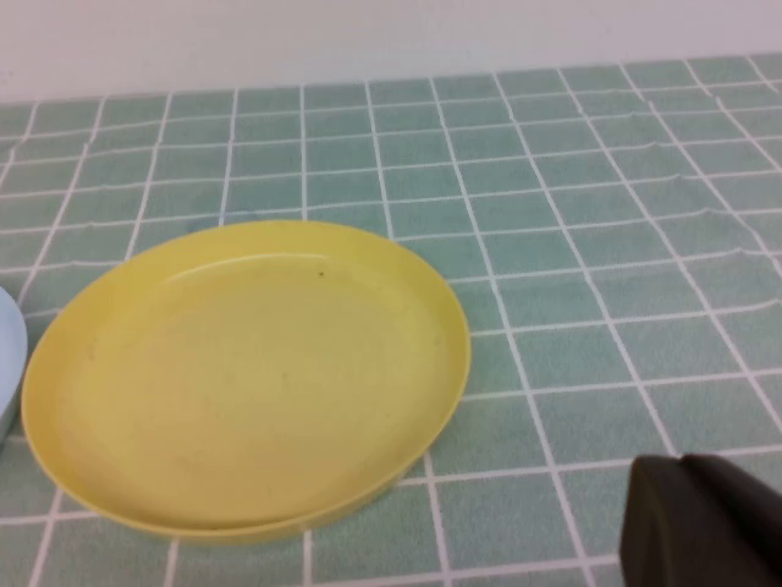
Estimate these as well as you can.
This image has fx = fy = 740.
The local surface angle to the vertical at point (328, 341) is 90 deg.
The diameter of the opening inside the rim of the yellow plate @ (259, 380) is 185 mm.
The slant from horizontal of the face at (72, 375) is 34 deg.
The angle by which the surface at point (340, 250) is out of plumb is 46 deg.
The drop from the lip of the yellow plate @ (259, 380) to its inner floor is 16 mm.
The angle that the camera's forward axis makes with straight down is 50 deg.
